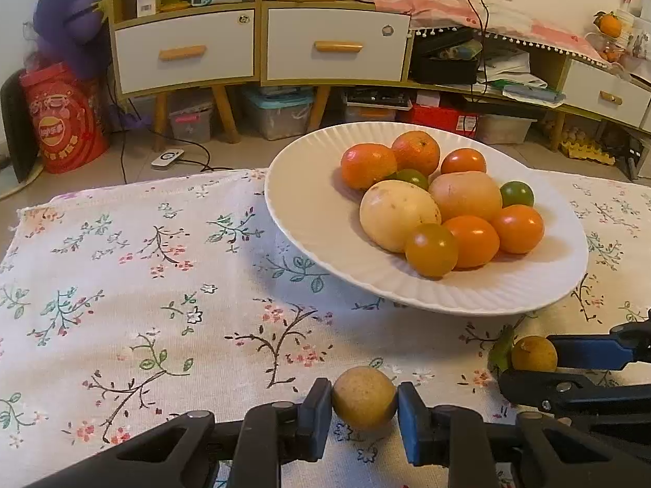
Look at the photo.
**Is the pale yellow fruit at 364,400 too wide to fit between the fingers when they open to 0.01 metres?**
Yes

**The white paper plate at 313,206 stays put; to reach it, must the pale yellow fruit at 364,400 move farther from the camera or closer to it?**
Farther

**In image coordinates, must the pale yellow fruit at 364,400 move up or down to reach the white paper plate at 313,206?**
Up

